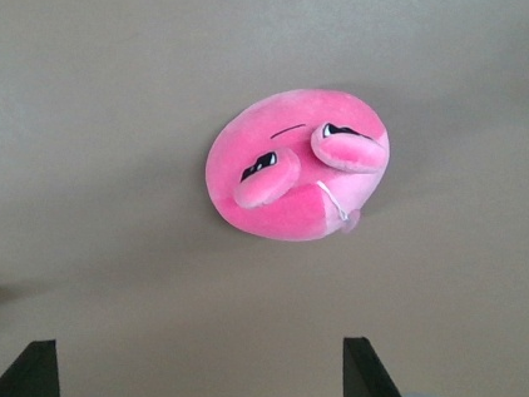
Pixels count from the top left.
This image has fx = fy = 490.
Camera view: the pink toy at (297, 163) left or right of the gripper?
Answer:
right
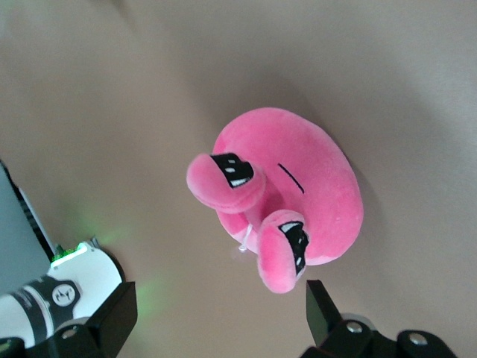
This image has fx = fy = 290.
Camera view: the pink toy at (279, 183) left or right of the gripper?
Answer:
right
